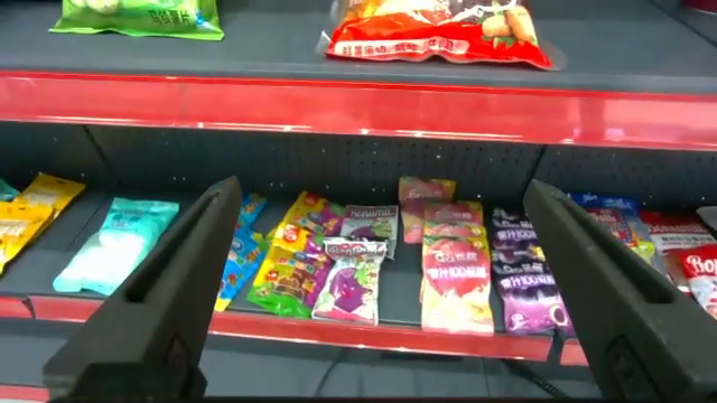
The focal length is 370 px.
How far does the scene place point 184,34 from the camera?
0.343 metres

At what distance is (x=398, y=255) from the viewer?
0.671m

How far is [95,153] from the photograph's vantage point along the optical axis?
765mm

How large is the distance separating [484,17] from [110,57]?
0.309 m

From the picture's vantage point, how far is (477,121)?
0.922 feet

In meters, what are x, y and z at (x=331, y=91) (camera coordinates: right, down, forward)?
(-0.021, -0.090, 0.281)

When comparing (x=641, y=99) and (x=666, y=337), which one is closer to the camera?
(x=666, y=337)

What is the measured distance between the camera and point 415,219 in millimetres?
717

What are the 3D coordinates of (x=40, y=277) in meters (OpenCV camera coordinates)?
(-0.579, 0.121, 0.676)

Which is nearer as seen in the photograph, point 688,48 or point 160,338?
point 160,338

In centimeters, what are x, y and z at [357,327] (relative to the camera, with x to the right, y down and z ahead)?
(-0.1, 18.4, 58.3)

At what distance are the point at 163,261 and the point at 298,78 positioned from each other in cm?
22.4

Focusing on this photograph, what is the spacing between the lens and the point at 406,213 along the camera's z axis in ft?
2.414

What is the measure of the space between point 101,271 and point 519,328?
0.711 meters

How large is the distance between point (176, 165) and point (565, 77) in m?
0.717

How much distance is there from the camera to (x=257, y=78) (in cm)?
28.6

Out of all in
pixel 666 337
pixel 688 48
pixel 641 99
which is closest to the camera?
pixel 666 337

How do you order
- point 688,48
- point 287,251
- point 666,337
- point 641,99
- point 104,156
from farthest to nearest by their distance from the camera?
point 104,156 > point 287,251 > point 688,48 > point 641,99 > point 666,337

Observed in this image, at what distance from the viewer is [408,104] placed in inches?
11.04

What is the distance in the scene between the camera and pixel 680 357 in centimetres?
6.8

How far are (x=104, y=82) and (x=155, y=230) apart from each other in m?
0.476

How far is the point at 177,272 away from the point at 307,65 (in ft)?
0.808

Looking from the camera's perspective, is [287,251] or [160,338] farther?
[287,251]
